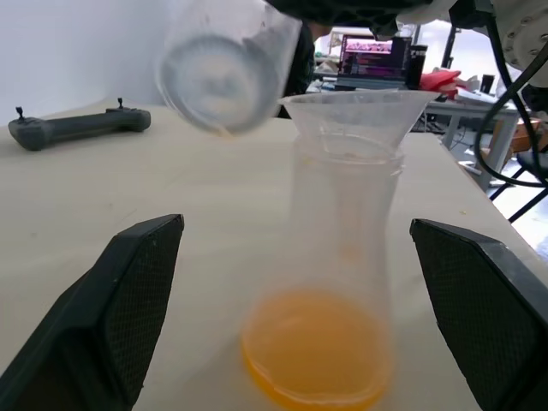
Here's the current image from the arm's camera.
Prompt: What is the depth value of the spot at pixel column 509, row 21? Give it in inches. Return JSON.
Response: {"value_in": 9.2}

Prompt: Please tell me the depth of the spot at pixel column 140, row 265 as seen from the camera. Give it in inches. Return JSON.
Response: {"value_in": 2.7}

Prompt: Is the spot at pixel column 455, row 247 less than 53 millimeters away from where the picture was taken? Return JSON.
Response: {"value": false}

